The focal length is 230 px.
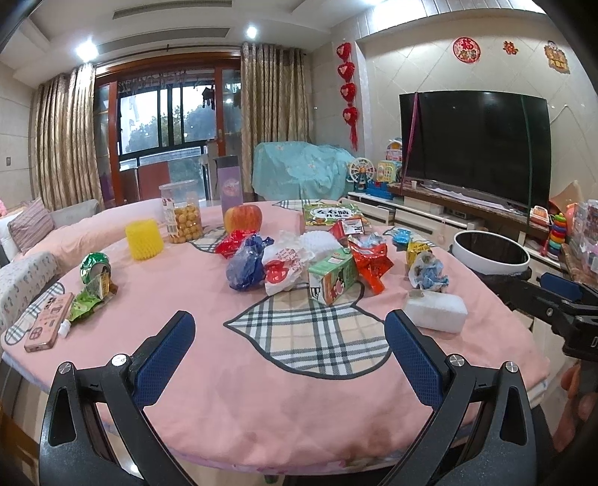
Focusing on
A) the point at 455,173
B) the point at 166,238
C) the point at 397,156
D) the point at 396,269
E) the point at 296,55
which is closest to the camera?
the point at 396,269

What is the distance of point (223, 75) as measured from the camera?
2.198 m

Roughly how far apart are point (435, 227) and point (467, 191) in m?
0.361

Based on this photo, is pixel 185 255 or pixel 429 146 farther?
pixel 429 146

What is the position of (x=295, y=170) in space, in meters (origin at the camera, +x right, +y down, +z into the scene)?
(0.076, -0.698, 2.045)

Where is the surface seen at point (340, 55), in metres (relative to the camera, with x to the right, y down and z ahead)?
(0.560, -2.008, 1.767)

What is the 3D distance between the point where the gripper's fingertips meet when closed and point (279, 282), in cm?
16.5

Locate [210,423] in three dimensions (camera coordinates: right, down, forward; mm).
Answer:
(-61, 140, 136)

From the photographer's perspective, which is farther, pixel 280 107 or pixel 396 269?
pixel 280 107

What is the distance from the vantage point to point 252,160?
252.3 centimetres

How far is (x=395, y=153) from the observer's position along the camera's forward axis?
5.758 feet

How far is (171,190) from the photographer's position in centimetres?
48.6

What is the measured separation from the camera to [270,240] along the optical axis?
38.1 cm

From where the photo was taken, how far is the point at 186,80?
2.434 m

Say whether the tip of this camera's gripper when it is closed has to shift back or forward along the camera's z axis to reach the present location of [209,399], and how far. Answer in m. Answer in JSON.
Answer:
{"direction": "forward", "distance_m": 0.028}

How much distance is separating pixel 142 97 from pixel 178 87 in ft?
2.067

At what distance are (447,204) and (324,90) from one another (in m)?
2.105

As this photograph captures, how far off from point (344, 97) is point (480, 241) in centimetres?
215.3

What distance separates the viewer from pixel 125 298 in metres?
0.294

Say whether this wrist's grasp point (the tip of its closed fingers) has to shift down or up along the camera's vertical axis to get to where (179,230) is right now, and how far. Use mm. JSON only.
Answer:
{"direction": "up", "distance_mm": 74}

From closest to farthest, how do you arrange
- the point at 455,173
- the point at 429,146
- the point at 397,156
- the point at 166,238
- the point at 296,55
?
1. the point at 166,238
2. the point at 455,173
3. the point at 429,146
4. the point at 397,156
5. the point at 296,55

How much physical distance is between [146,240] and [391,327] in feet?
1.560

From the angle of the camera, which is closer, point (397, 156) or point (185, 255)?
point (185, 255)

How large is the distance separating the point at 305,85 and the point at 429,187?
2.135 metres

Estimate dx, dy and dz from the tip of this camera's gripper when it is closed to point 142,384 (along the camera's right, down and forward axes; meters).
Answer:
(-0.050, 0.013, -0.073)

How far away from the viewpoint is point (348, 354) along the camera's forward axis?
0.672ft

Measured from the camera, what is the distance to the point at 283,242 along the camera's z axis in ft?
1.047
